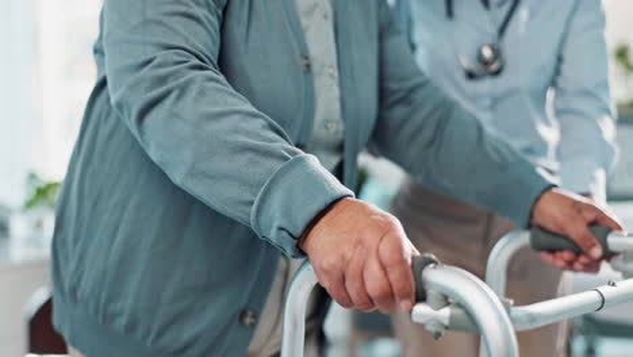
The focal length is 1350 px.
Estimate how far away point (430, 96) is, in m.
1.929
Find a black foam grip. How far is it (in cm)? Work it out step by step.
Pixel: (567, 244)
Edges: (530, 241), (607, 242)
Apparent span = sqrt((607 - 530)**2 + (242 - 241)**2) = 77 px
Physical span ~ 10.0 cm
Depth = focal length * physical span / apparent span = 1350 * 10.0 / 77 = 175.3 cm
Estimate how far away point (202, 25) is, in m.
1.523
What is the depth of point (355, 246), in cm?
128.7
